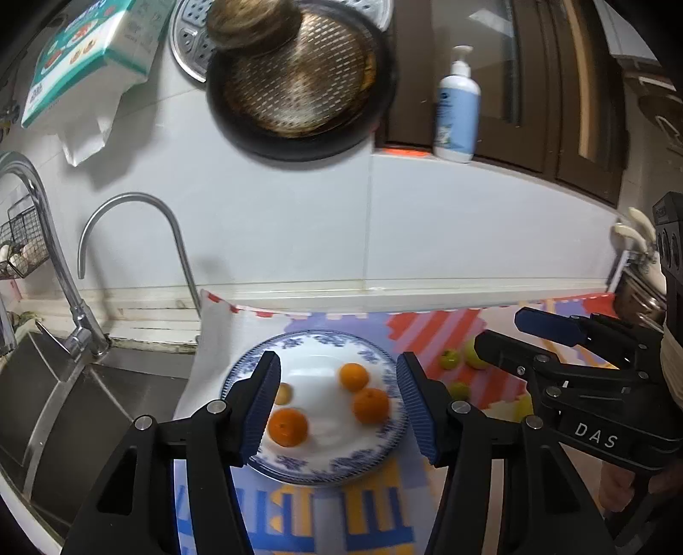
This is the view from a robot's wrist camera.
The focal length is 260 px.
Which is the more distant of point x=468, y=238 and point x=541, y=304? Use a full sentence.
Out of point x=468, y=238 and point x=541, y=304, the one further from the camera is point x=541, y=304.

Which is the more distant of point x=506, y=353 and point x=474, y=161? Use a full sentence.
Out of point x=506, y=353 and point x=474, y=161, the one further from the camera is point x=474, y=161.

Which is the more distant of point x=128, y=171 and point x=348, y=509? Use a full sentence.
Out of point x=128, y=171 and point x=348, y=509, the one further from the camera is point x=128, y=171.

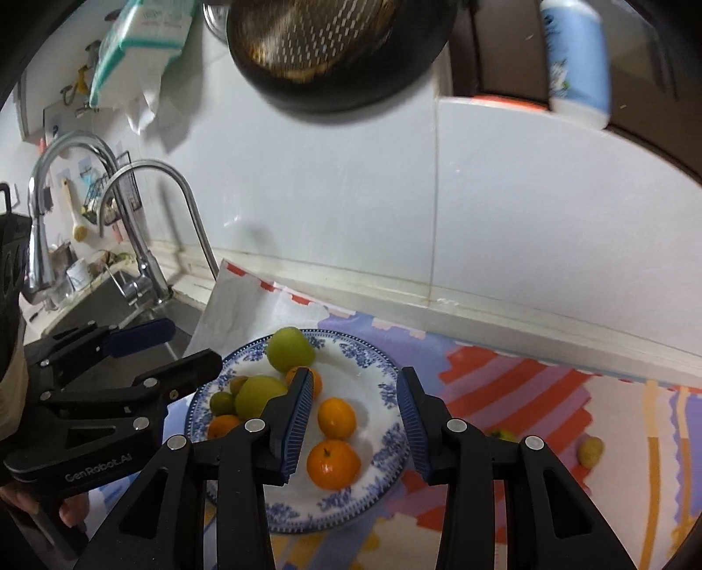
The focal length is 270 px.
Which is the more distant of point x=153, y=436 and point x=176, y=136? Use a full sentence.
Out of point x=153, y=436 and point x=176, y=136, the one further from the camera is point x=176, y=136.

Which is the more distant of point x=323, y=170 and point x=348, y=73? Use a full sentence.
Out of point x=323, y=170 and point x=348, y=73, the one further from the camera is point x=323, y=170.

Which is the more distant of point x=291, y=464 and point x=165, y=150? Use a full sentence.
Out of point x=291, y=464 and point x=165, y=150, the one further from the camera is point x=165, y=150.

